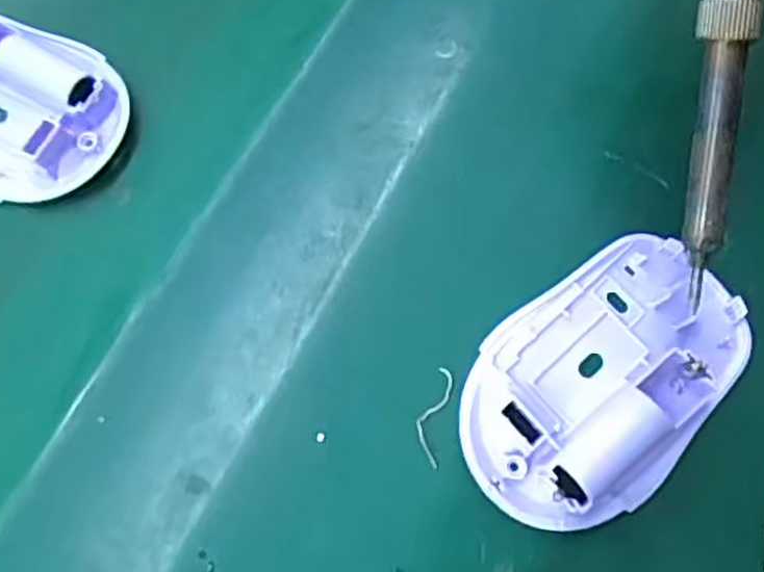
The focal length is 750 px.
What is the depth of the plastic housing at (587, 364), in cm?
22.3
